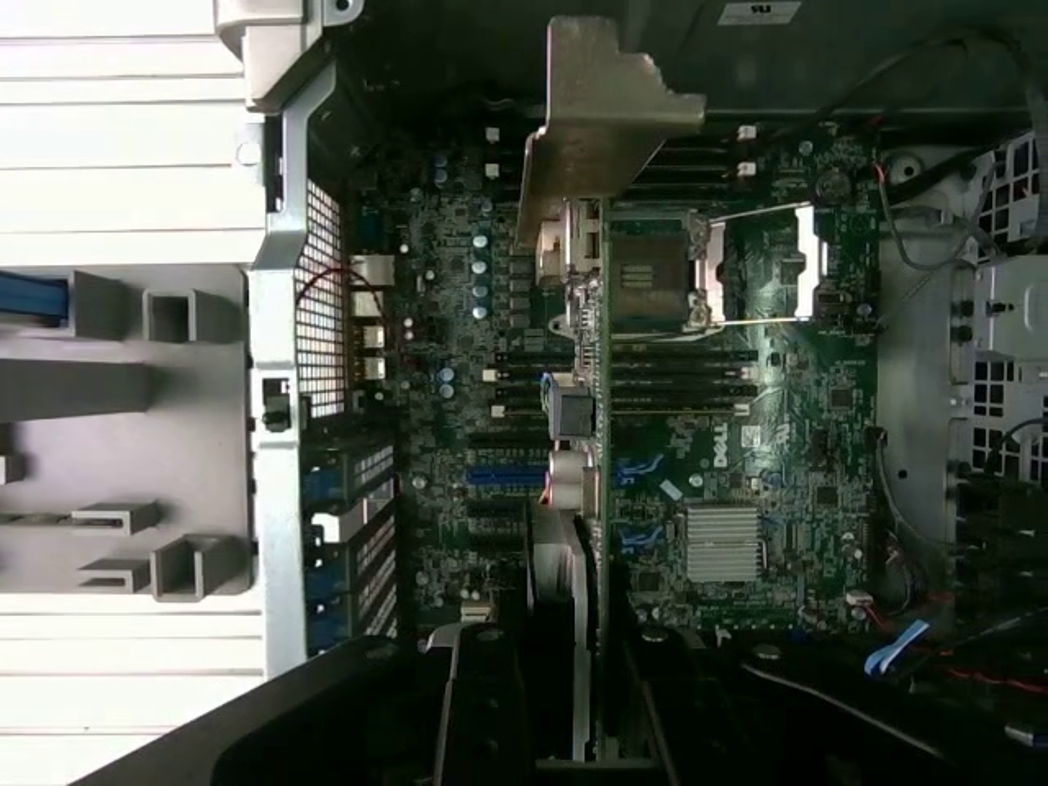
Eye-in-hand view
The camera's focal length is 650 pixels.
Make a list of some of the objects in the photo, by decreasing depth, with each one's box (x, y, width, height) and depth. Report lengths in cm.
green motherboard: [368, 126, 511, 508], 38.2 cm
silver heat sink: [686, 504, 75, 79], 38.1 cm

